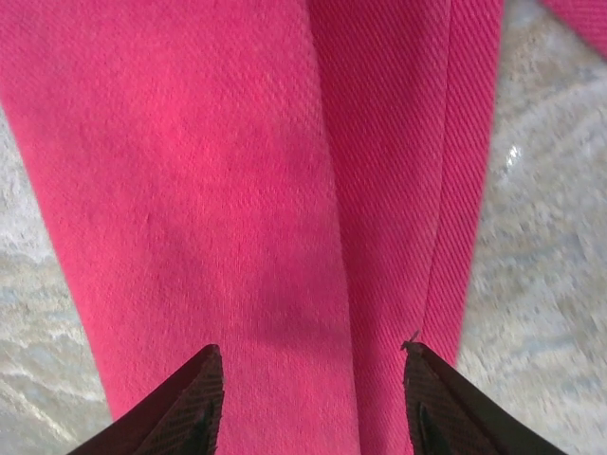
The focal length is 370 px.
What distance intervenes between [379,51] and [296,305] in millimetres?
81

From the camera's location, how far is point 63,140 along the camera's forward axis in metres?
0.129

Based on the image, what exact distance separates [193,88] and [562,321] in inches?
5.07

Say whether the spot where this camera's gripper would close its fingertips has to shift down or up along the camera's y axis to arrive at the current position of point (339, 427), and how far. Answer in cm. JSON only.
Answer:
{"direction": "down", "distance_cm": 3.8}

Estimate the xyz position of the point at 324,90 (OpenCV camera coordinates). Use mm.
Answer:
(5, -39, 105)

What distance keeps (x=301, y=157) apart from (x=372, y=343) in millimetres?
65

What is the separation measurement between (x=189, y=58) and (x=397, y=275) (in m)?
0.091

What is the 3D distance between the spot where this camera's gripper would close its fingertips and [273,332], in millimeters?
38

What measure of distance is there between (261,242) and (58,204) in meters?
0.081

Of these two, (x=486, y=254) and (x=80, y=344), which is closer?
(x=486, y=254)

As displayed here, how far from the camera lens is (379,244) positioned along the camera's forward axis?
11.3cm

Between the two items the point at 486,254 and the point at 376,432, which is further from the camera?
the point at 376,432

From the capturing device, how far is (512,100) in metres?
0.095

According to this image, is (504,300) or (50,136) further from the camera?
(50,136)

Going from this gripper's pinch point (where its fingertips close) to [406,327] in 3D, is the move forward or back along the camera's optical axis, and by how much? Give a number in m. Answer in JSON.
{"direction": "forward", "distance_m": 0.024}

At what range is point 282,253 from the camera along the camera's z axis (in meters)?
0.121

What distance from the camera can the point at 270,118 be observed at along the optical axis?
0.109 meters

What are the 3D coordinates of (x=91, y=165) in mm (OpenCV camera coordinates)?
(-76, -22, 130)

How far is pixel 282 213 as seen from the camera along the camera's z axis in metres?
0.117

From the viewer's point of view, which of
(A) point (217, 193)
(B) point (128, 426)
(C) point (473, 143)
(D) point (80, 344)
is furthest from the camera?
(D) point (80, 344)

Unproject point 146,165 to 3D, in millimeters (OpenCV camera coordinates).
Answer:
(-55, -21, 126)

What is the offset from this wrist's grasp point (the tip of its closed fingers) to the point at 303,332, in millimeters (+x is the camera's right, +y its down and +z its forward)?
(-3, 1, 33)

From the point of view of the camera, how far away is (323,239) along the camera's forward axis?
0.117 m

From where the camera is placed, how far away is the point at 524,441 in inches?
2.08

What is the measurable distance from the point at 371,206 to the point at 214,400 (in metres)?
0.066

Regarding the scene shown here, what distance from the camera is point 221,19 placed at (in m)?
0.104

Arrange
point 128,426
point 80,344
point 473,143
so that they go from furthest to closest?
point 80,344 > point 473,143 > point 128,426
